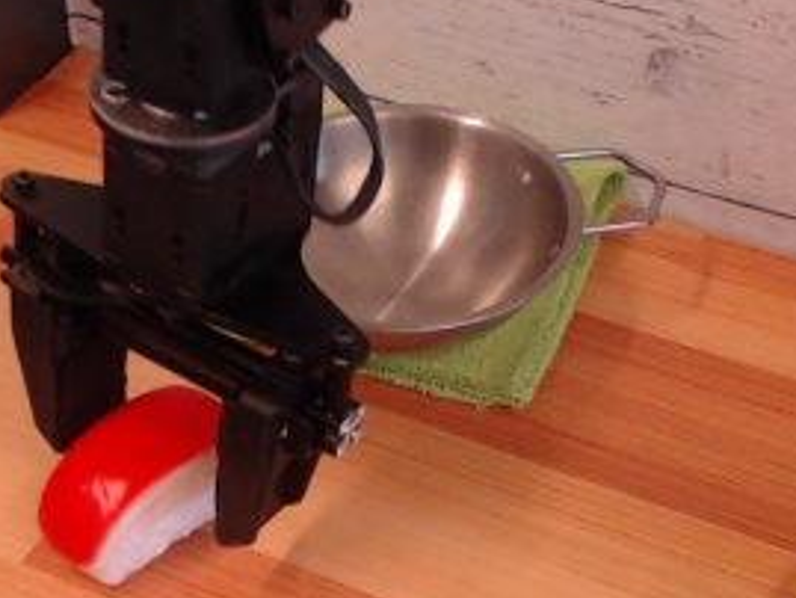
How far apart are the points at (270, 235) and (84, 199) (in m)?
0.047
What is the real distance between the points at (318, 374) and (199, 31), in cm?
8.5
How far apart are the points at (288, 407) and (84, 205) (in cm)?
7.2
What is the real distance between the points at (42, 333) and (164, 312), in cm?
3.1
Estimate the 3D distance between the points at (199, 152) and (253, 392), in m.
0.058
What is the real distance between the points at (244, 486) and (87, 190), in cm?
8.0
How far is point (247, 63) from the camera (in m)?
0.372
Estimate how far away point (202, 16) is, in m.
0.354
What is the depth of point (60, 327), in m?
0.433
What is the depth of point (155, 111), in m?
0.372
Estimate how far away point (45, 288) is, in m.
0.426
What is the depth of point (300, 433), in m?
0.409
